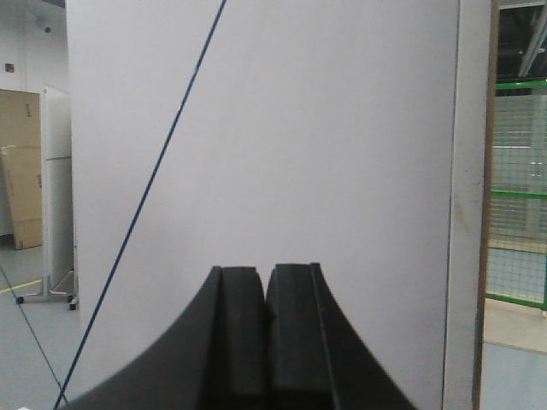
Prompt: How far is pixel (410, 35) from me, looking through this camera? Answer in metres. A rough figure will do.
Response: 0.49 m

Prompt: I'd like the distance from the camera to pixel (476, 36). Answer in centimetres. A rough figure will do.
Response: 47 cm

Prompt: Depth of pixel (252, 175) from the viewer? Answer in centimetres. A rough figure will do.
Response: 59 cm

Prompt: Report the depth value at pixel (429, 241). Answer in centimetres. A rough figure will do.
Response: 51 cm

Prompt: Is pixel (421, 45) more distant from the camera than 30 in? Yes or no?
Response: No

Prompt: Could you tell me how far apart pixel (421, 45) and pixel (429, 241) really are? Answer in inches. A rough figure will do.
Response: 9 in

